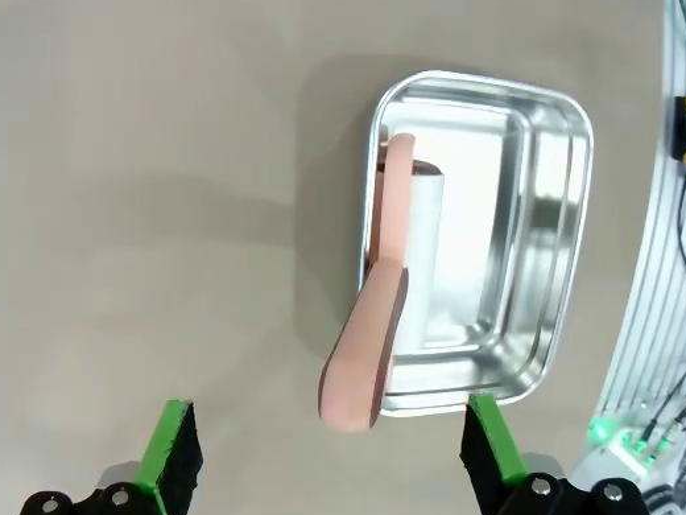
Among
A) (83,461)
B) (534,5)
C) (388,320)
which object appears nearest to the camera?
(388,320)

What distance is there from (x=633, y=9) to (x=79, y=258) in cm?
41.1

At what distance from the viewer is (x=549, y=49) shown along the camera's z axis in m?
0.271

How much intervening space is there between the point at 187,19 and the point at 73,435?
11.29 inches

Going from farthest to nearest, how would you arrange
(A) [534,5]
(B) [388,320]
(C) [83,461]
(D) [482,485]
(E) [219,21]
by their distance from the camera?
1. (C) [83,461]
2. (A) [534,5]
3. (E) [219,21]
4. (B) [388,320]
5. (D) [482,485]

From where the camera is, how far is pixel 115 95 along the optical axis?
9.20 inches

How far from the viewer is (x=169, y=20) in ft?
0.745

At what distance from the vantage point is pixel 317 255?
28.5 centimetres

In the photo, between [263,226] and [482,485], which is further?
[263,226]

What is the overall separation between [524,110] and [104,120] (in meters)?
0.241

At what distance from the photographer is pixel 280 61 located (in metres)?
0.246

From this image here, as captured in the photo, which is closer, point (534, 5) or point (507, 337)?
point (534, 5)

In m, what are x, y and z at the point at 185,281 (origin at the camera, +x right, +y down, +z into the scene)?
(-0.093, 0.014, 0.274)

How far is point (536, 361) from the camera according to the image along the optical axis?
0.280 meters

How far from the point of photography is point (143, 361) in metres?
0.284

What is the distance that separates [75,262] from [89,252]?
0.43 inches

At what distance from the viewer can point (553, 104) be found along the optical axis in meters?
0.236

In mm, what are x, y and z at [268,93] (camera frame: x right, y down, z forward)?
(-40, -90, 251)

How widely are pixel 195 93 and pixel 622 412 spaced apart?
68.1cm

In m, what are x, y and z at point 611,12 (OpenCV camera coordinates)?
(0.189, -0.173, 0.269)

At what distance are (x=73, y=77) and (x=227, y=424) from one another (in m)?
0.243

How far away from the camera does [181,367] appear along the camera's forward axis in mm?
291

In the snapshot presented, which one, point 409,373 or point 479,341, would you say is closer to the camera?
point 409,373
